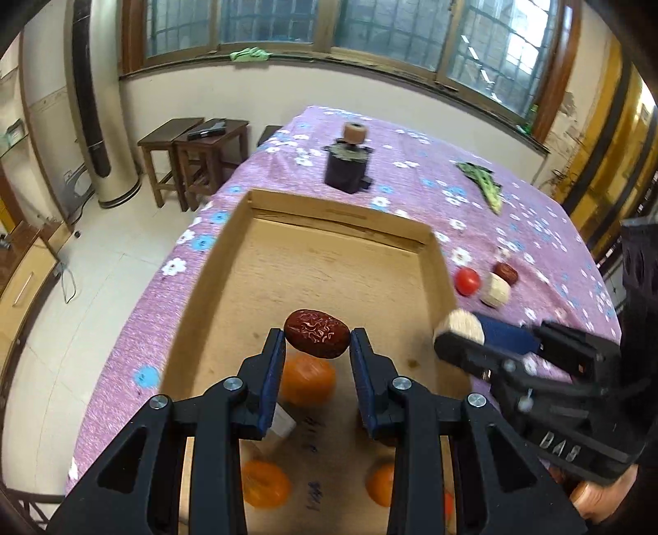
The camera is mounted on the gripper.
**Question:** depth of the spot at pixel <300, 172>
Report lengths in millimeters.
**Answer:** The camera is 348 mm from the spot at pixel <300, 172>.

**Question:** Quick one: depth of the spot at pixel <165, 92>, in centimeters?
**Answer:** Somewhere near 107.9 cm.

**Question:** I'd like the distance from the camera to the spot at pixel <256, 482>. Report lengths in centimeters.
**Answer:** Approximately 10.0 cm.

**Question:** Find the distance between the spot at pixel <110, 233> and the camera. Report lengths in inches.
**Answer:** About 46.6 in.

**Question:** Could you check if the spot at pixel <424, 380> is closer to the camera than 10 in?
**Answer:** Yes

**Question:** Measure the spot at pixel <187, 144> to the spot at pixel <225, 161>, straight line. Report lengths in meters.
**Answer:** Approximately 0.405 m.

